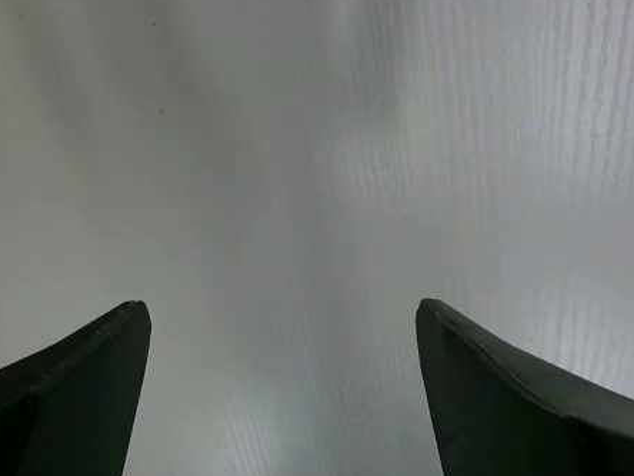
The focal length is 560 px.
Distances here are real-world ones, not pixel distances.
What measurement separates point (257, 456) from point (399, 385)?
88 mm

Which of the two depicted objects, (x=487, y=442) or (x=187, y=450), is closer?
(x=487, y=442)

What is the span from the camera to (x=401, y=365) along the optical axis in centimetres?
27.1

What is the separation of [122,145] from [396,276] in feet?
0.416

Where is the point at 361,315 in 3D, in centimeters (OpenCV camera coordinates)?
(2.0, 3.5, 25.6)

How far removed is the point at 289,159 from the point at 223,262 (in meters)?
0.055

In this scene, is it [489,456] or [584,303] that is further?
[584,303]

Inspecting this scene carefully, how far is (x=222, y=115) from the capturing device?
0.208 meters

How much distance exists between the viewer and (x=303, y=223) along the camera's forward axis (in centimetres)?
23.2

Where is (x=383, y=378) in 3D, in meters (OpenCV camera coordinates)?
(0.032, 0.068, 0.275)

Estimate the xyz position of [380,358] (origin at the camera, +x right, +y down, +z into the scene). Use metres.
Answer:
(0.030, 0.057, 0.269)

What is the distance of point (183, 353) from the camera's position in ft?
0.862

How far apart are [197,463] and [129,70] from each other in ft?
0.691

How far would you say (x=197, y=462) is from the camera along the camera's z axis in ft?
0.982

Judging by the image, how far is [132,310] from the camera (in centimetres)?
13.3

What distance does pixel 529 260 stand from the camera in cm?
24.6

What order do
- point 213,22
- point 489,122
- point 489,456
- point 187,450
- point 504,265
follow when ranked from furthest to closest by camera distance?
point 187,450
point 504,265
point 489,122
point 213,22
point 489,456

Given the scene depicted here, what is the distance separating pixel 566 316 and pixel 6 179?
0.821 ft

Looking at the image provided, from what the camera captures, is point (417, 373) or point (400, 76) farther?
point (417, 373)

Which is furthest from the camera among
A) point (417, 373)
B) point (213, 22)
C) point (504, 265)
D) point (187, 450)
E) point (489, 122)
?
point (187, 450)

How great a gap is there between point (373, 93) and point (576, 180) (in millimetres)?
90

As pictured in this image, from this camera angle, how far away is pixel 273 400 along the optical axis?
27.9cm

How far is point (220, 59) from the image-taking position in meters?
0.199
